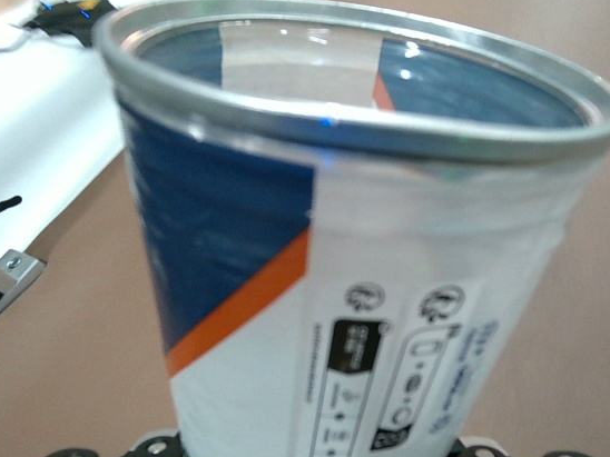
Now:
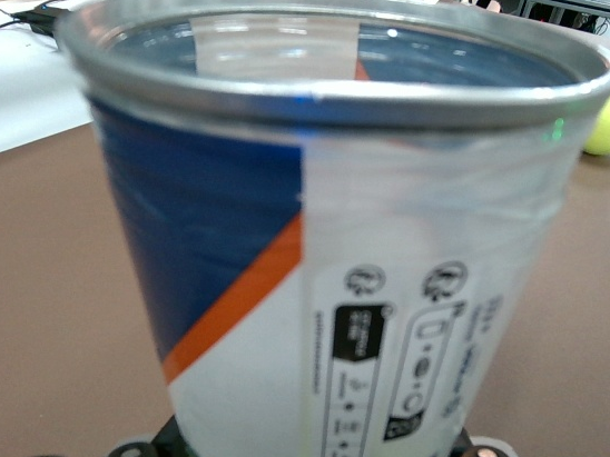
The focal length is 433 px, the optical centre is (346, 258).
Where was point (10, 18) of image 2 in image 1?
[22, 30]
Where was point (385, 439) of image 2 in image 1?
moved
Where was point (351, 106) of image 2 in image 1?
moved
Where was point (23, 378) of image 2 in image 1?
hidden
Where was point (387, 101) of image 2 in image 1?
moved
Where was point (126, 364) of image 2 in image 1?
hidden
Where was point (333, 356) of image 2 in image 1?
moved
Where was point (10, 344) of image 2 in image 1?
hidden
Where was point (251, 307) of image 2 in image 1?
moved
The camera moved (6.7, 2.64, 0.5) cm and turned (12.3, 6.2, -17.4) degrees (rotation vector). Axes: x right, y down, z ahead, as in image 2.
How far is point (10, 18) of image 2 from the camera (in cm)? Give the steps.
In image 1: (22, 30)
Lens distortion: small
Without the rotation = (22, 30) rotated by (-12.3, -6.2, 17.4) degrees = (54, 37)
Disparity in x = 54 - 10 = 44 px
Pixels from centre = 54 - 346 = -292 px
Depth = (focal length × move right - pixels from centre × move ahead) / disparity = (433 × 6.7 - (-292) × 0.5) / 44 = (2901.1 - (-146)) / 44 = 3047.1 / 44 = 69.3 cm
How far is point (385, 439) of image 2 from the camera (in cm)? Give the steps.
In image 1: it moved, so can't triangulate
Depth by eye ≈ 8.4 cm
